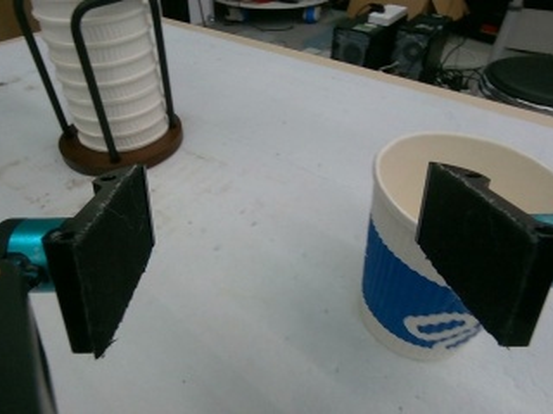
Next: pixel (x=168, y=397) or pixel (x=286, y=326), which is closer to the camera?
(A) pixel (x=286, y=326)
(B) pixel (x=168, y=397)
B
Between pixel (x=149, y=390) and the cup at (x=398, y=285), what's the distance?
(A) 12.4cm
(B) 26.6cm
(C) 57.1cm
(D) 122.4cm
A
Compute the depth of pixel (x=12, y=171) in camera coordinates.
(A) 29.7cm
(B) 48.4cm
A
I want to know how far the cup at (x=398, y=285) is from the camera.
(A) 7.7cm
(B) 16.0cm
B
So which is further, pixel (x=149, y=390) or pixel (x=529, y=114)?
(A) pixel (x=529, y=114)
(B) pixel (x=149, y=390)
A
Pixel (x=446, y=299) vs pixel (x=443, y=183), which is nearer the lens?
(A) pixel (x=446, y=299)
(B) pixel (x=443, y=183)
B
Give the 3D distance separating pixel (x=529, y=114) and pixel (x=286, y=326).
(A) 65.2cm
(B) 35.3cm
B
